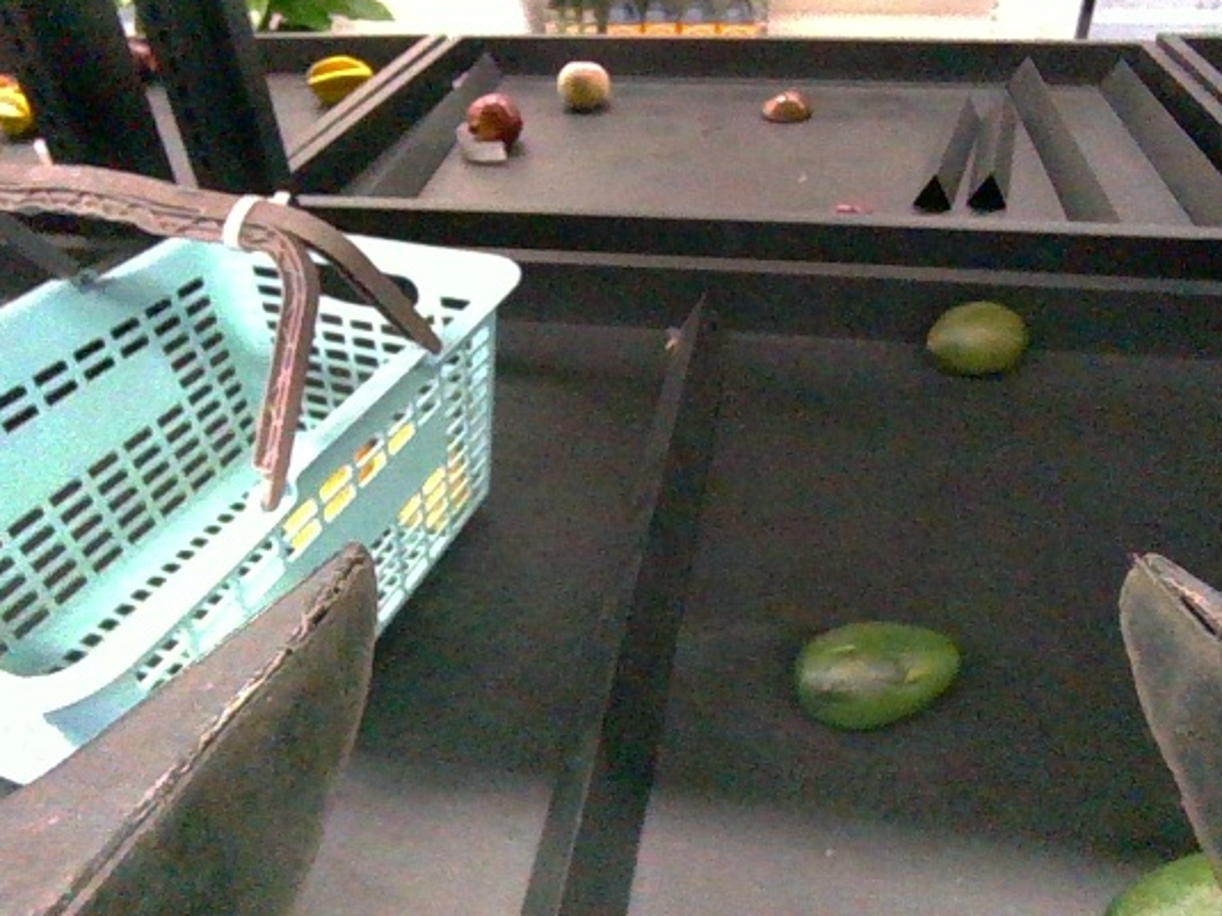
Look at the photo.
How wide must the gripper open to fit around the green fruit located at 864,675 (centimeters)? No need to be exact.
Something like 6 cm.

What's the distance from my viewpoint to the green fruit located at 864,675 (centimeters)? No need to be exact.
The green fruit located at 864,675 sits about 53 cm away.

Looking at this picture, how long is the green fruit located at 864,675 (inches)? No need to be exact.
around 4 in

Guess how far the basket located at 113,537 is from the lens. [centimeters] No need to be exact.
I'd say 62 cm.

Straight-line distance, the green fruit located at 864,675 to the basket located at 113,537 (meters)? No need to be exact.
Approximately 0.51 m.

